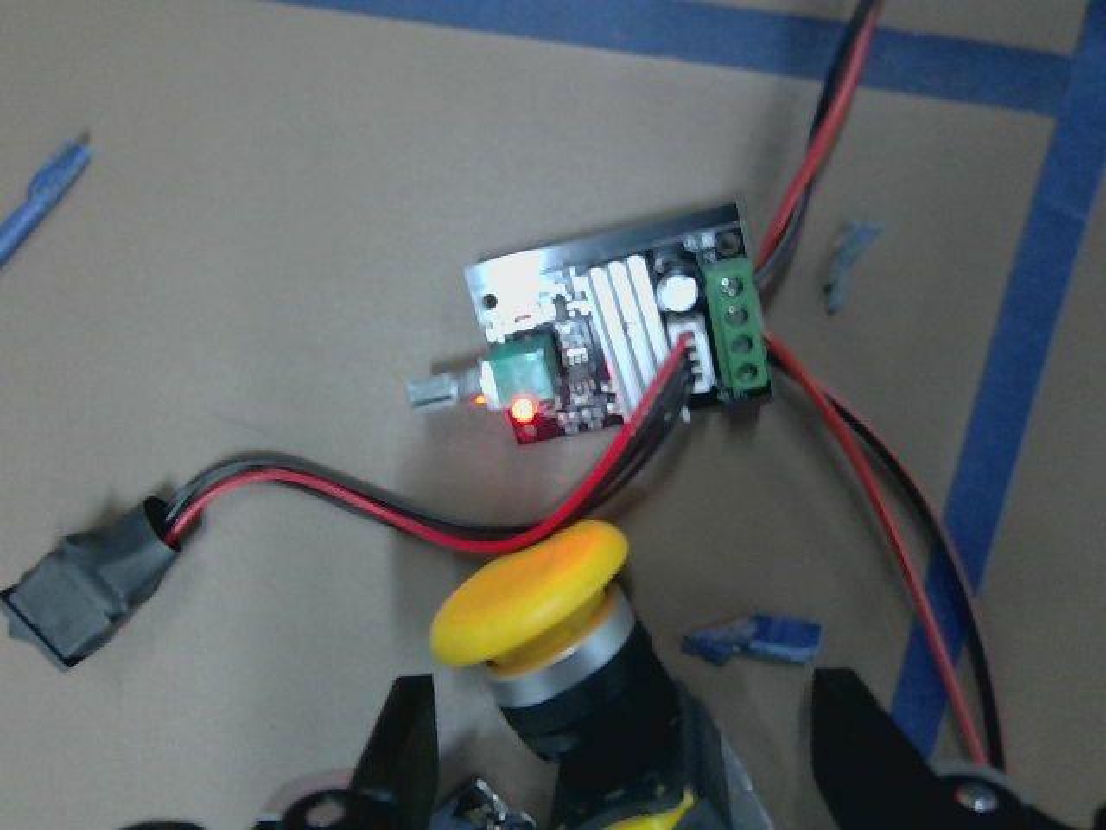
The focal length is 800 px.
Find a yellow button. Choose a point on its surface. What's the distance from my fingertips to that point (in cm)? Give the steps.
Where the fingertips would meet: at (619, 705), depth ≈ 16.0 cm
Yellow button: at (531, 592), depth ≈ 12.6 cm
Forward = object depth - fingertip depth = 12.6 - 16.0 = -3.4 cm
Right of the fingertips ≈ -1.6 cm
Down from the fingertips ≈ -3.0 cm
Straight-line distance = sqrt(forward^2 + right^2 + down^2) = sqrt((-3.4)^2 + (-1.6)^2 + (-3.0)^2) = 4.8 cm
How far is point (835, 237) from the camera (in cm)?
14.3
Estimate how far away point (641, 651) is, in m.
0.135
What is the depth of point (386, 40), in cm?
14.6
